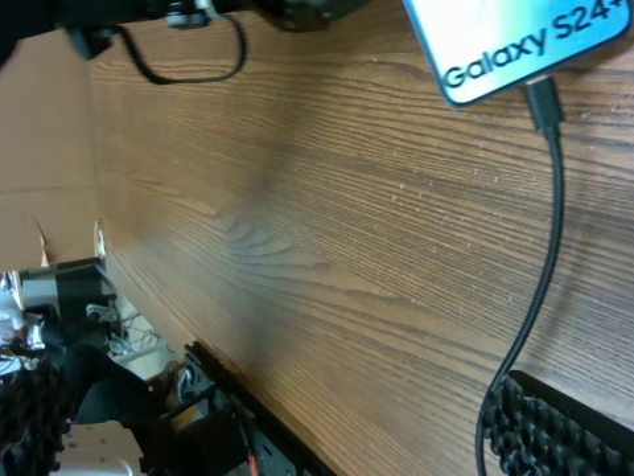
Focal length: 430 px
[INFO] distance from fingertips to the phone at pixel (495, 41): 18.0 centimetres
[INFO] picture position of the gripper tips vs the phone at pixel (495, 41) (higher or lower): lower
